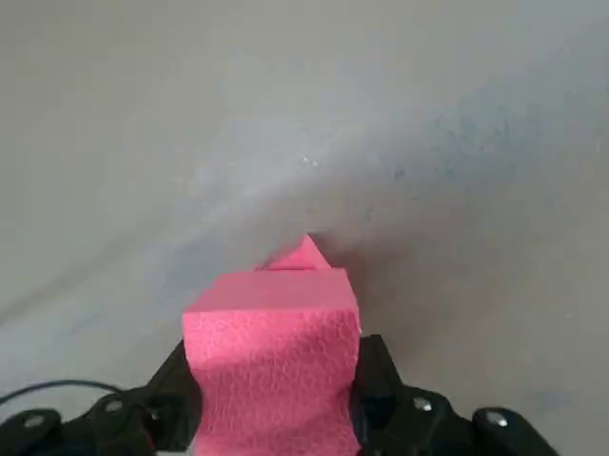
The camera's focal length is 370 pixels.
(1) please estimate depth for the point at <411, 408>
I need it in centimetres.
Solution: about 9.4 centimetres
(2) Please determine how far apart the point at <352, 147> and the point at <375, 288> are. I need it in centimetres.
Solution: about 9.6 centimetres
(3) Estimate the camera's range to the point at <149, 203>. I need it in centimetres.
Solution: about 25.0 centimetres
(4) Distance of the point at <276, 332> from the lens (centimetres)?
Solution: about 11.3 centimetres
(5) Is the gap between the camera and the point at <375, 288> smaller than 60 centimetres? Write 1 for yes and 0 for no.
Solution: 1
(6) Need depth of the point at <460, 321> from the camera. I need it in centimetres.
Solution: about 25.3 centimetres
